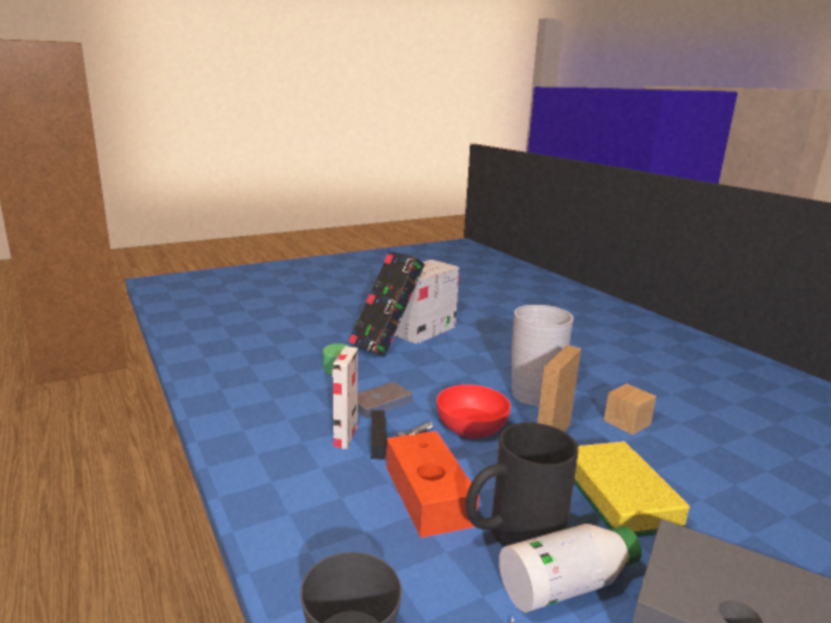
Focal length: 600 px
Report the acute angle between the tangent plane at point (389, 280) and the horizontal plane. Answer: 56 deg
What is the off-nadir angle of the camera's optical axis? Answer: 69 deg
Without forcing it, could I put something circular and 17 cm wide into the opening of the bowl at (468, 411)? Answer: no
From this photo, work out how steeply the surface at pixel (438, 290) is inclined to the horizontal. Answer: 90 deg
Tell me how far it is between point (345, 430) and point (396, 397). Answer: 11 cm
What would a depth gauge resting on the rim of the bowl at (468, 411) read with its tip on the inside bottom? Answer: 3 cm
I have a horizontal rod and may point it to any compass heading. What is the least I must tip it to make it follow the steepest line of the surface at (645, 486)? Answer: 0 deg
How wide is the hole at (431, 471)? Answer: 3 cm
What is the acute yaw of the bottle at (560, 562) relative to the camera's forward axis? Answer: 65 deg
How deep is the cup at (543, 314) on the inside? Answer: 11 cm
